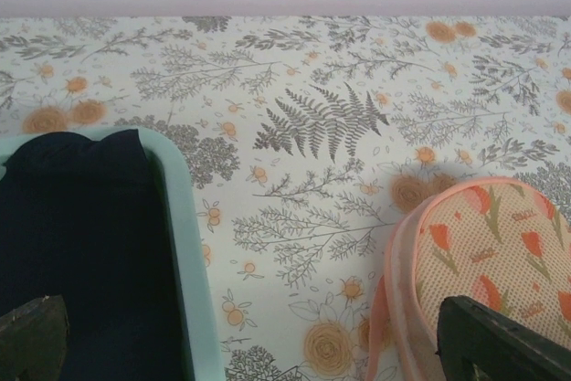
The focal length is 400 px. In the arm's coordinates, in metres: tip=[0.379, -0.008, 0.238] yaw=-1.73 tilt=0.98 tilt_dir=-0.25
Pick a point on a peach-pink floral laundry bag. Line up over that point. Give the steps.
Peach-pink floral laundry bag: pixel (482, 245)
Where the gripper would land: (225, 357)
Offset right in the image: about 0.214 m
Offset up in the image: about 0.095 m
Image right, in the arm's axes = (cos(yaw), sin(yaw)) = (cos(-1.73), sin(-1.73)) = (-0.159, -0.987)
Image up, in the arm's axes = (-sin(yaw), cos(yaw)) = (0.987, -0.159)
Move = offset right * image right + offset up * image up = 0.214 * (-0.159, -0.987) + 0.095 * (0.987, -0.159) = (0.060, -0.226) m
Goal = tip + move = (0.379, -0.008) + (0.060, -0.226) = (0.439, -0.234) m
Distance to move = sqrt(0.060^2 + (-0.226)^2) = 0.234 m
Lined up to begin with (within 0.02 m)? 0.234 >= 0.02, so no
